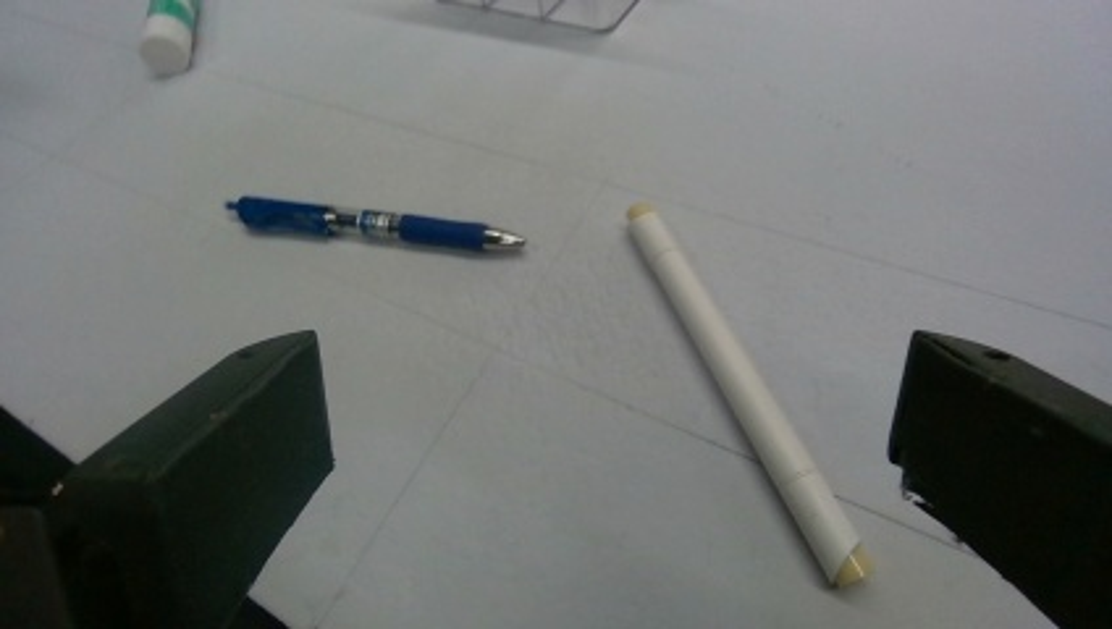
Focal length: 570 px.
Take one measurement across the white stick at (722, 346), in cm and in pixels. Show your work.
True size ≈ 14.7 cm
Edges: (641, 204), (856, 580)
Size in pixels = √((856 − 641)² + (580 − 204)²) = 433 px
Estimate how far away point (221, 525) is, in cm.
6.3
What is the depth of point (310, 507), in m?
0.192
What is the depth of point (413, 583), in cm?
17.5
